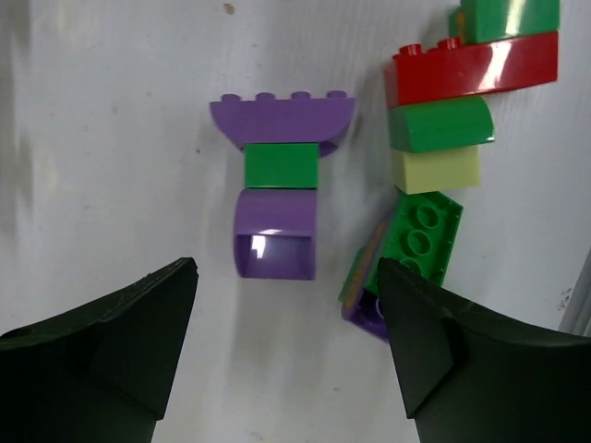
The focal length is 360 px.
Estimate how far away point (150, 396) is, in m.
0.105
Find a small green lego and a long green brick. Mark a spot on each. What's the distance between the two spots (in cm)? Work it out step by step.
Small green lego: pixel (273, 165), depth ≈ 15.4 cm
Long green brick: pixel (441, 125), depth ≈ 14.3 cm
Offset across the image ≈ 6.9 cm
Depth offset = 15.4 - 14.3 = 1.1 cm
Straight-line distance = √(offset across the image² + depth offset²) = √(6.9² + 1.1²) = 7.0 cm
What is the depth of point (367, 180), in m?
0.190
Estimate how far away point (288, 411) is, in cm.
23.0
